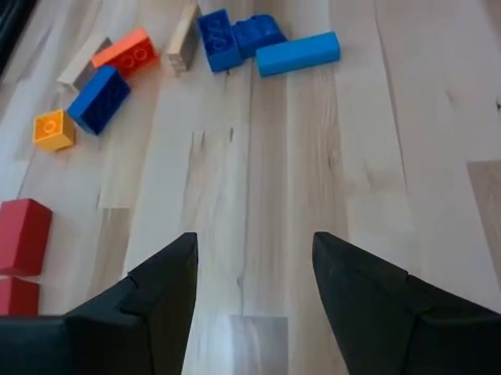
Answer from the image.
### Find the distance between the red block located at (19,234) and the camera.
The red block located at (19,234) sits about 27.5 cm away.

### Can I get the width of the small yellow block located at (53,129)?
Maybe 4.1 cm.

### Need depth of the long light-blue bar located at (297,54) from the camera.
Depth: 31.4 cm.

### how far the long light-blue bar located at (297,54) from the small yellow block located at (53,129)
Looks like 24.8 cm.

